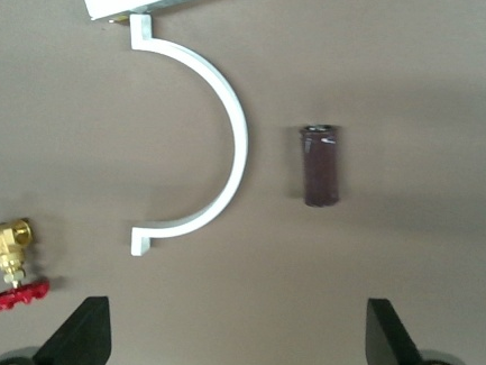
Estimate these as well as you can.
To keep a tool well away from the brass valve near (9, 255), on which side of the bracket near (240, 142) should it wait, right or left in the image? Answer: right
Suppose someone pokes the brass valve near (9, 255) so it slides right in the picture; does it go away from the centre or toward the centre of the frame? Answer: toward the centre
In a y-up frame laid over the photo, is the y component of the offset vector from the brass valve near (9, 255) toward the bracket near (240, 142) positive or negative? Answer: positive
